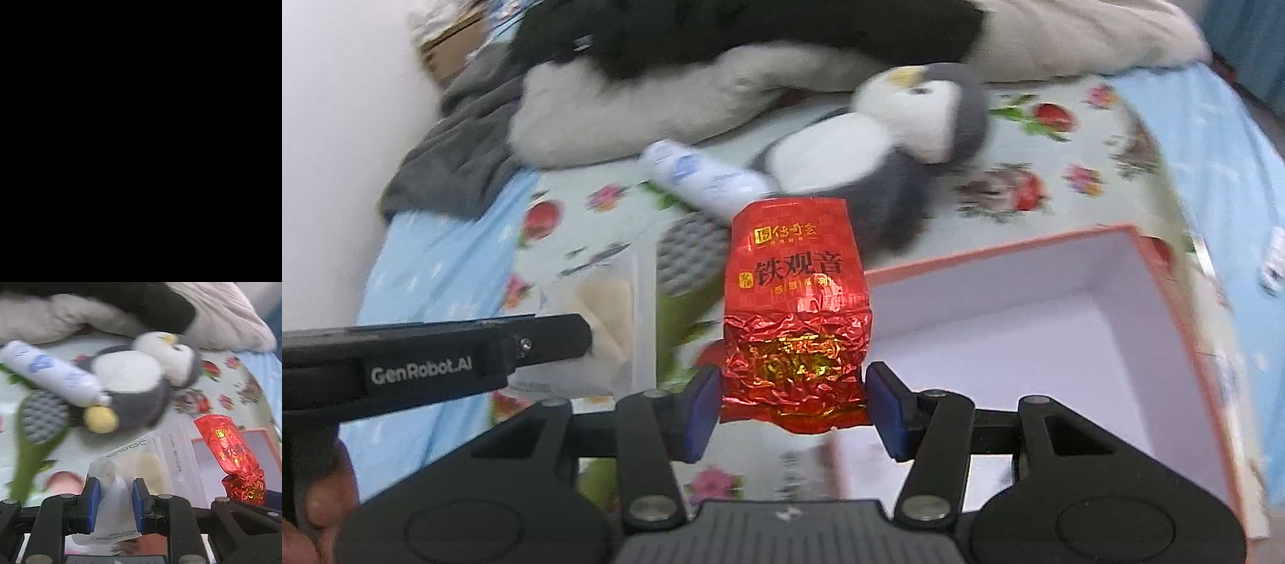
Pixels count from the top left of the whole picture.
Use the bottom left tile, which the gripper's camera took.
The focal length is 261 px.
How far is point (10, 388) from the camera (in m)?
0.492
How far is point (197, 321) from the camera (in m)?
0.696
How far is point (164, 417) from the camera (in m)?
0.585
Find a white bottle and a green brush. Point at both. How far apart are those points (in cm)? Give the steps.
White bottle: at (55, 372), depth ≈ 44.3 cm
Green brush: at (37, 431), depth ≈ 42.4 cm
Gap across the image ≈ 10.6 cm
Depth gap = 44.3 - 42.4 = 1.9 cm
Straight-line distance = sqrt(gap across the image^2 + depth gap^2) = sqrt(10.6^2 + 1.9^2) = 10.8 cm
